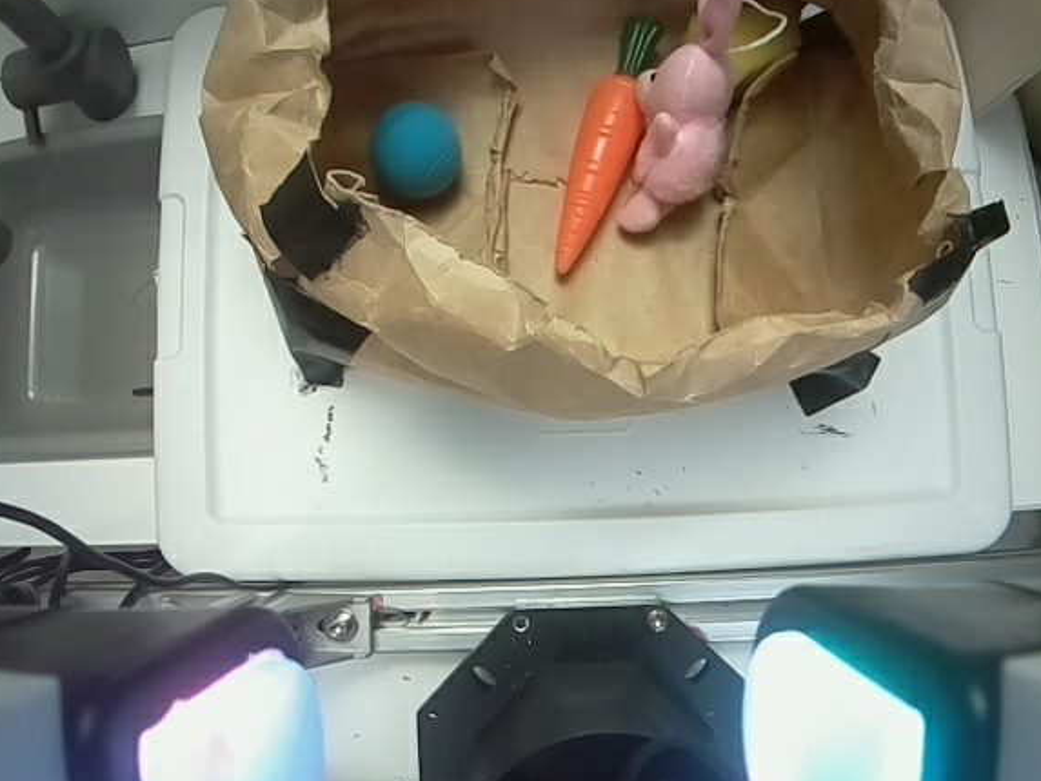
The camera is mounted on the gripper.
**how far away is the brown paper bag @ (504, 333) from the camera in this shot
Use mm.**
163mm.

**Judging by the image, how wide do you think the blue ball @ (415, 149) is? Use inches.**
1.5in.

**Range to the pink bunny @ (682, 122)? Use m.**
0.246m.

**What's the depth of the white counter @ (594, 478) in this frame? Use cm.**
27.9cm.

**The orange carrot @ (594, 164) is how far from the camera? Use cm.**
27.0cm.

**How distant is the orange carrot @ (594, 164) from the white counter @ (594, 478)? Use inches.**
5.7in.

